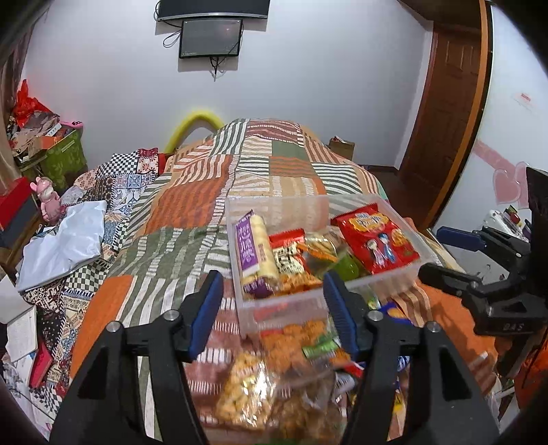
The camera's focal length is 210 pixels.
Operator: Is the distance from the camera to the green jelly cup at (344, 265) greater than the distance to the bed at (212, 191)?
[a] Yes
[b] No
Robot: [b] No
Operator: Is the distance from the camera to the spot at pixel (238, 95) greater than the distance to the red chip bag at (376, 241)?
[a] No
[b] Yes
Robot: [b] Yes
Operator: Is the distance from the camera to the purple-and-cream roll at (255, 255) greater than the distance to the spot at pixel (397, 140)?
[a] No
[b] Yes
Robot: [a] No
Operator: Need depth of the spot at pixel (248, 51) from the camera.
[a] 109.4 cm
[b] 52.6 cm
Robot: [a] 109.4 cm
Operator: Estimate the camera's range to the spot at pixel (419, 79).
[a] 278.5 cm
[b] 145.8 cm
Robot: [b] 145.8 cm
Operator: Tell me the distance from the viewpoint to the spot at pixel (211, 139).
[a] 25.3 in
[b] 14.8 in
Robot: [a] 25.3 in
